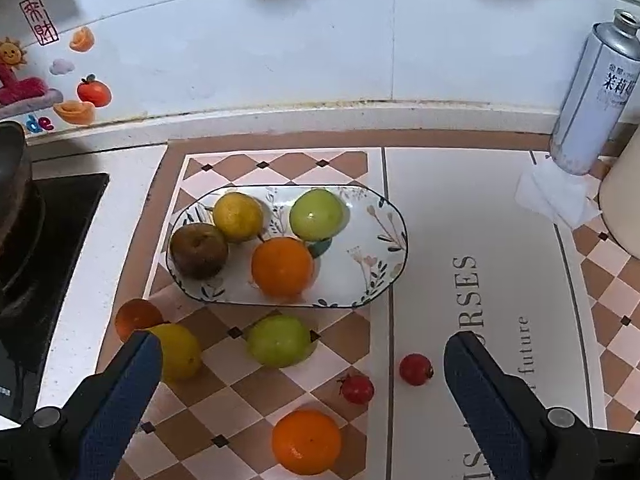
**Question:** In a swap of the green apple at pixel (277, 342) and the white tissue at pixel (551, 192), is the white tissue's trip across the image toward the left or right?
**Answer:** Left

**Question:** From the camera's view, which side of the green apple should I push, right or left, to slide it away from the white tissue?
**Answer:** Right

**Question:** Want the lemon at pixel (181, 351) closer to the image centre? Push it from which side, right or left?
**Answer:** Left

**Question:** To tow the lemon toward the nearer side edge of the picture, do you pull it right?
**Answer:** No

